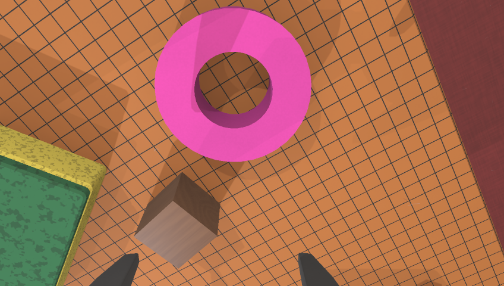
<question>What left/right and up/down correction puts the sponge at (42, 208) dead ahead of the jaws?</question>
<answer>left 77 millimetres, up 7 millimetres</answer>
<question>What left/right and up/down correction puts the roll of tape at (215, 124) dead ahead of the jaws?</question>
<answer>left 2 millimetres, up 41 millimetres</answer>
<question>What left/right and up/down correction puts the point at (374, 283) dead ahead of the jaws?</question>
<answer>right 88 millimetres, down 69 millimetres</answer>
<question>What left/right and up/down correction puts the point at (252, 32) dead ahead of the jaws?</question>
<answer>right 13 millimetres, up 78 millimetres</answer>
